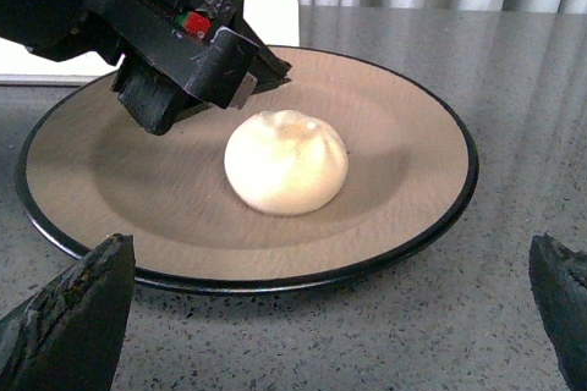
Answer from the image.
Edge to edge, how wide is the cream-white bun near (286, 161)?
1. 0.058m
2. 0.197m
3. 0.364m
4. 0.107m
1. 0.058m
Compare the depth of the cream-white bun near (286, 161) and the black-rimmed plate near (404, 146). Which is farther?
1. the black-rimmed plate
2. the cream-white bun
1. the black-rimmed plate
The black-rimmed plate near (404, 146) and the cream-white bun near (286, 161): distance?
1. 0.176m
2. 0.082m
2. 0.082m
